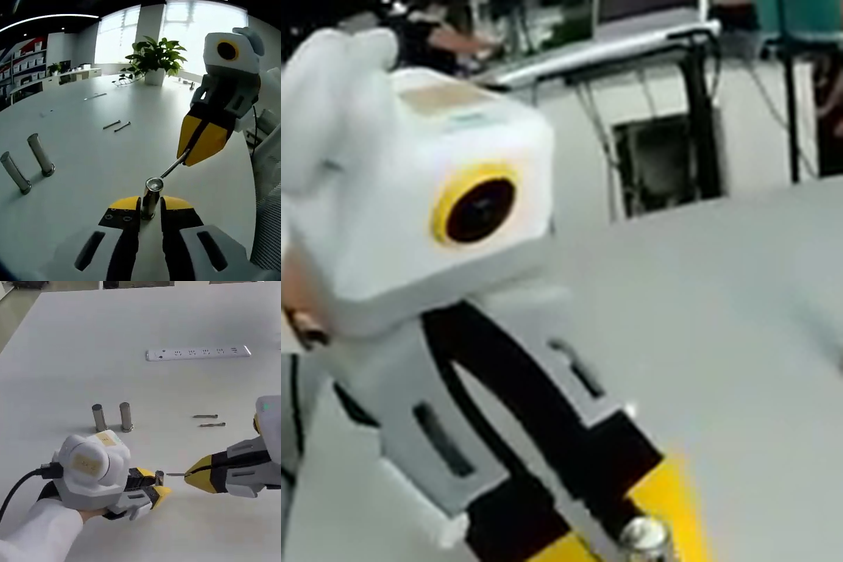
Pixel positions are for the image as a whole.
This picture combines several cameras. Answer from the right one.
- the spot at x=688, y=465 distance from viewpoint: 248 millimetres
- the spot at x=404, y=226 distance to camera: 149 millimetres
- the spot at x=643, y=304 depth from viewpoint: 402 millimetres
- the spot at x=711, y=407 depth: 283 millimetres
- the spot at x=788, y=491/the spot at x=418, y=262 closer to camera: the spot at x=418, y=262
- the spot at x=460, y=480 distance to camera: 154 millimetres
